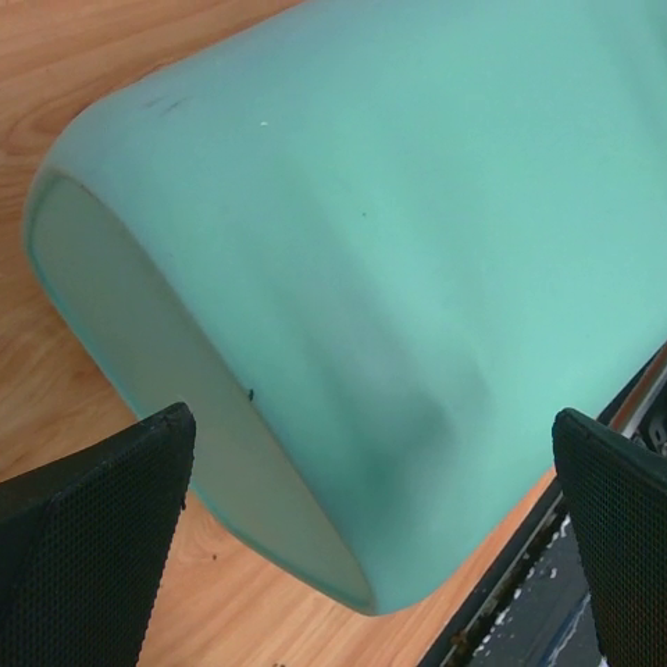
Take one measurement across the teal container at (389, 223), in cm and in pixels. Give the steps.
True size ≈ 16.5 cm
Edge pixels: (232, 37), (615, 391)
Size in the image = √((615 − 232)² + (391 − 37)²) = 522 px
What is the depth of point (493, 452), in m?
0.175
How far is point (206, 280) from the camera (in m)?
0.138
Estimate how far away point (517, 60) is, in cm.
18.5
